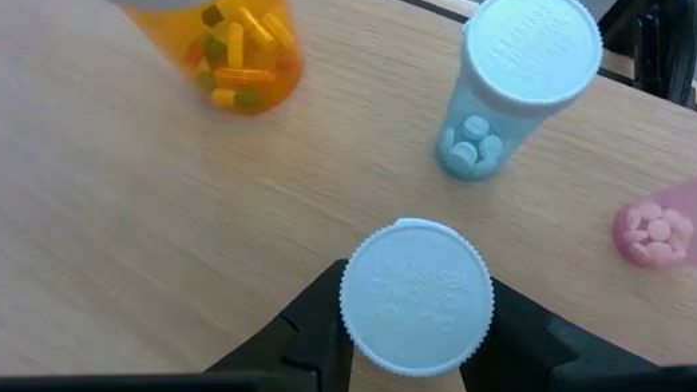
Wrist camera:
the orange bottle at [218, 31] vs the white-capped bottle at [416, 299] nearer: The white-capped bottle.
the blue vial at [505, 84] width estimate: 2 cm.
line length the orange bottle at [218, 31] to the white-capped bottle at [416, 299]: 8 cm.
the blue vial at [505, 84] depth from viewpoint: 8 cm.
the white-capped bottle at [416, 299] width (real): 3 cm.
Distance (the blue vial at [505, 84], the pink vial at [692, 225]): 7 cm.
